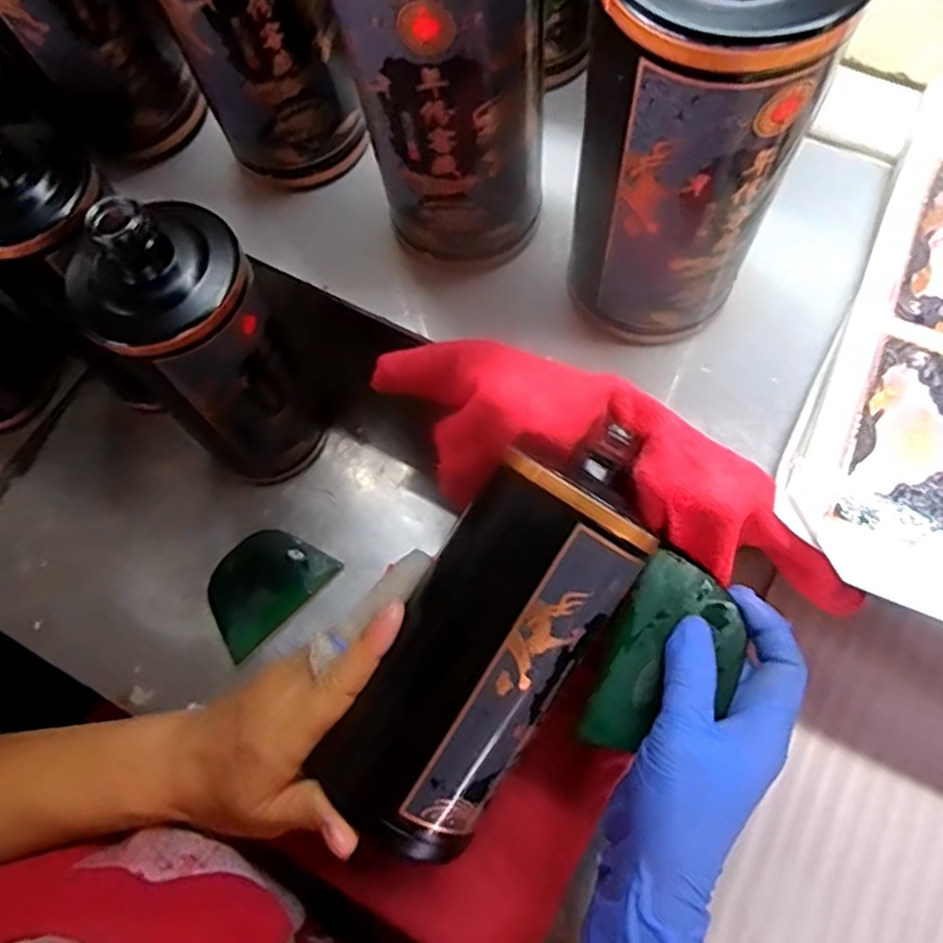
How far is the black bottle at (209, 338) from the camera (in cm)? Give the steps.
Edge pixels: (85, 217), (323, 432)
True span ≈ 17.5 cm
Span in the image = √((323 - 85)² + (432 - 217)²) = 321 px
Focal length ≈ 690 px
Distance = focal length × true span / span in the image = 690 × 17.5 / 321 = 37.6 cm
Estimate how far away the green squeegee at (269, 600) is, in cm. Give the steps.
Edge pixels: (232, 661), (340, 561)
True span ≈ 9.2 cm
Span in the image = √((340 - 232)² + (661 - 561)²) = 147 px
Distance = focal length × true span / span in the image = 690 × 9.2 / 147 = 43.2 cm
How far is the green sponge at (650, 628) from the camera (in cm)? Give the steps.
Edge pixels: (683, 556), (616, 750)
True span ≈ 9.1 cm
Span in the image = √((683 - 616)² + (750 - 556)²) = 205 px
Distance = focal length × true span / span in the image = 690 × 9.1 / 205 = 30.6 cm
